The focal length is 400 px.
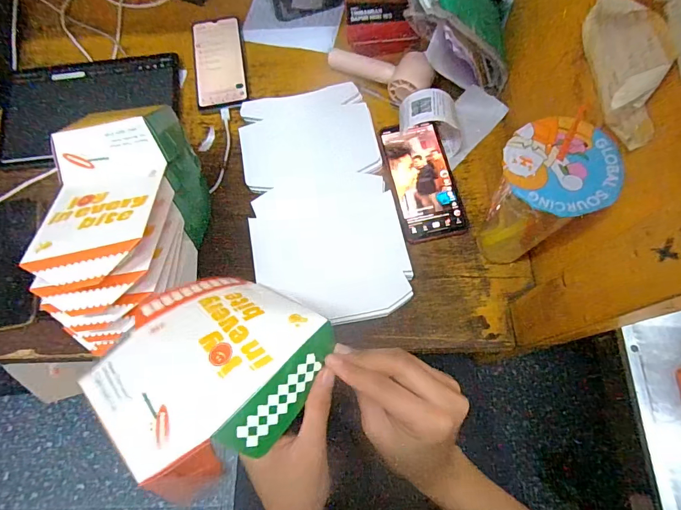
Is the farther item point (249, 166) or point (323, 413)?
point (249, 166)

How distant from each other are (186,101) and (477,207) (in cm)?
43.6

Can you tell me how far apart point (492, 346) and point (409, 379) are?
8.68 inches

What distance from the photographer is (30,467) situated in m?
1.16

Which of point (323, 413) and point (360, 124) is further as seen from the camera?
point (360, 124)

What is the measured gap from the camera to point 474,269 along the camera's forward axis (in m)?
0.49

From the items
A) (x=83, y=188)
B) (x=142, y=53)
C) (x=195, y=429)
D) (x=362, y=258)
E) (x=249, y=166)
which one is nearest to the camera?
(x=195, y=429)

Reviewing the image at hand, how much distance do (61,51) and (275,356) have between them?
2.102 feet

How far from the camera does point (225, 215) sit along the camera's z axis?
521 mm

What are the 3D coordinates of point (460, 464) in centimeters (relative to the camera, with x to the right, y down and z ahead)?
(9.6, 16.7, 32.0)

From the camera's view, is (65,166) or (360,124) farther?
(360,124)

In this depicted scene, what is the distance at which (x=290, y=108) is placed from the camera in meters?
0.57

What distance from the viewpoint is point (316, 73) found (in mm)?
597

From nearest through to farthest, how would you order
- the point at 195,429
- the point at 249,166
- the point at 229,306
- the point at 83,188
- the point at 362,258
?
1. the point at 195,429
2. the point at 229,306
3. the point at 83,188
4. the point at 362,258
5. the point at 249,166

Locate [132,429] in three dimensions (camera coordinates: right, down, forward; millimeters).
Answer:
(-138, 116, 264)

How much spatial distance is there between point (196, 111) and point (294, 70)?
157mm

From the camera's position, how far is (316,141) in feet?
1.80

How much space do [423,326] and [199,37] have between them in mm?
533

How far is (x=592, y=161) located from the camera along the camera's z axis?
1.077ft

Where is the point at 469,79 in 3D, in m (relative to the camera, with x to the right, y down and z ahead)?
(0.169, -0.230, 0.533)

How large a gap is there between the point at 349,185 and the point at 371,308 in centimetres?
16.5

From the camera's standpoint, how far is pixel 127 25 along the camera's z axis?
63.3 centimetres

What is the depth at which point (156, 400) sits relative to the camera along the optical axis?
269mm
